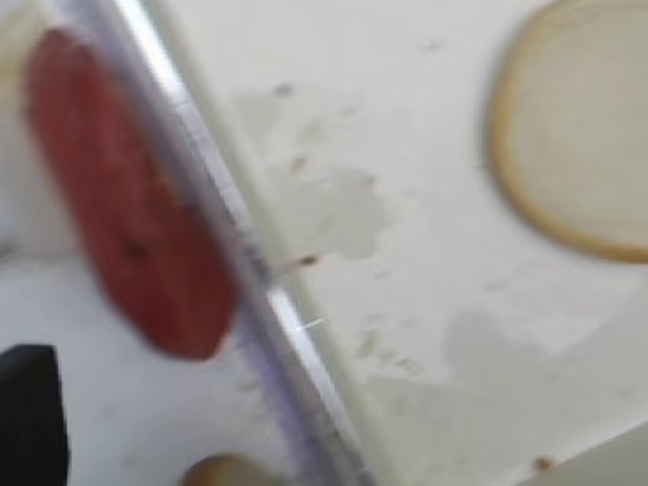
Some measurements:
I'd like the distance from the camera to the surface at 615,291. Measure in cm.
Roughly 28.7cm from the viewpoint.
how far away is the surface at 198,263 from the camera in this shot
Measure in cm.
Close to 23.3cm.
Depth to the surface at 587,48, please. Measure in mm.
The surface at 587,48 sits about 275mm away.
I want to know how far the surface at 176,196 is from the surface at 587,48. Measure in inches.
Roughly 5.6in.
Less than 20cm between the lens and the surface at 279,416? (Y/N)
N
